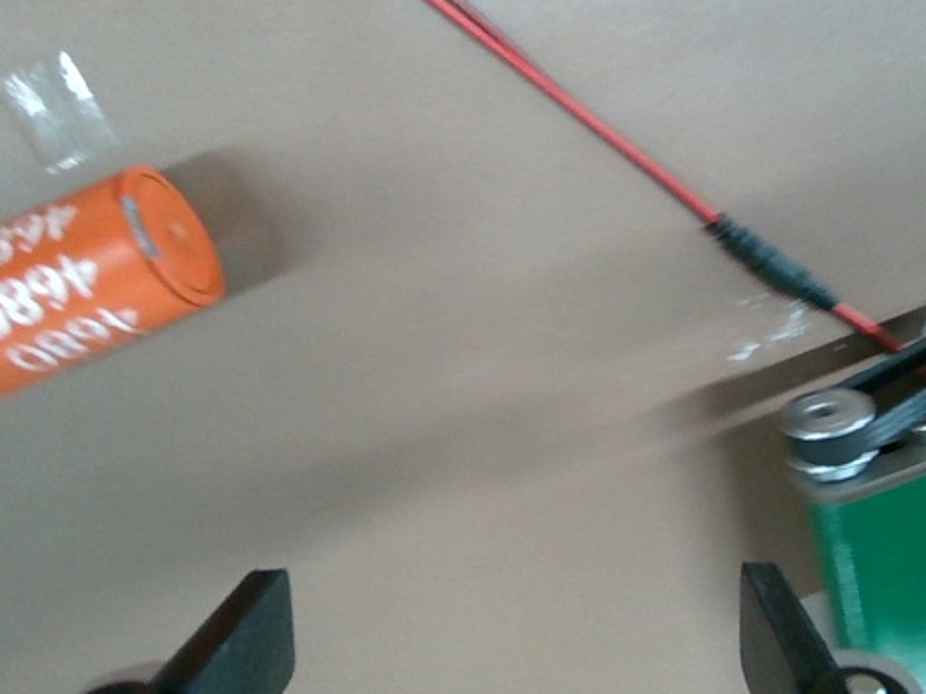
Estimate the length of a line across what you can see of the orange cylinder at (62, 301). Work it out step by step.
Actual span ≈ 4.5 cm
Opposite edges: (25, 212), (88, 361)
Span in pixels = √((88 − 25)² + (361 − 212)²) = 162 px
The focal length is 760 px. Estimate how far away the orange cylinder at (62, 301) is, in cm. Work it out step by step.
Depth = focal length × actual span ÷ span in pixels = 760 × 4.5 ÷ 162 = 21.1 cm
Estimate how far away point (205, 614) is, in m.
0.285
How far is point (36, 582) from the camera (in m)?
0.269
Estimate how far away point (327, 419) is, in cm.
27.3
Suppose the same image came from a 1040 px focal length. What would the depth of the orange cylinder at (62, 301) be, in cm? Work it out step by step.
Depth = focal length × actual span ÷ span in pixels = 1040 × 4.5 ÷ 162 = 28.9 cm
